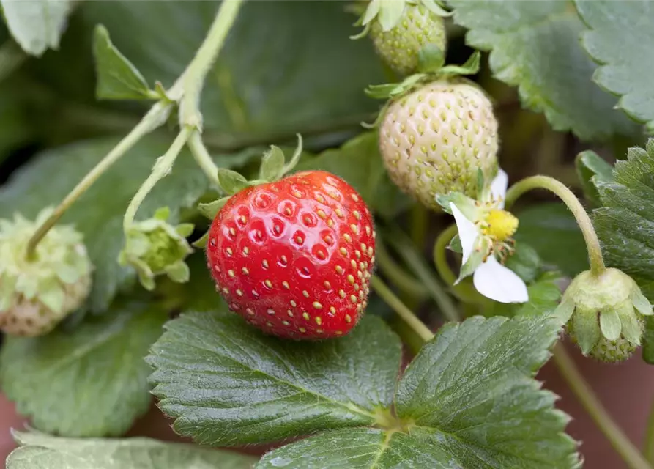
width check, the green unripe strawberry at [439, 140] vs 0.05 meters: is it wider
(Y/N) N.
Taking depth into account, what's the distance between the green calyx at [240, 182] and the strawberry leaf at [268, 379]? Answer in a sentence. As the crow flies, the green calyx at [240, 182] to the strawberry leaf at [268, 379] is 0.036 meters.
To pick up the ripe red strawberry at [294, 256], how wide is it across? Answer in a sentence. A grasp on the ripe red strawberry at [294, 256] requires a jaw opening of about 0.030 meters.
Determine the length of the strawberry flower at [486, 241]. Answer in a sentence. The estimate for the length of the strawberry flower at [486, 241] is 0.023 meters.
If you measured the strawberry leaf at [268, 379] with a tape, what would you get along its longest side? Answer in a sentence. Tip to tip, the strawberry leaf at [268, 379] measures about 0.045 meters.
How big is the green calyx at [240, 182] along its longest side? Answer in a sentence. Measured end to end, the green calyx at [240, 182] is approximately 0.027 meters.
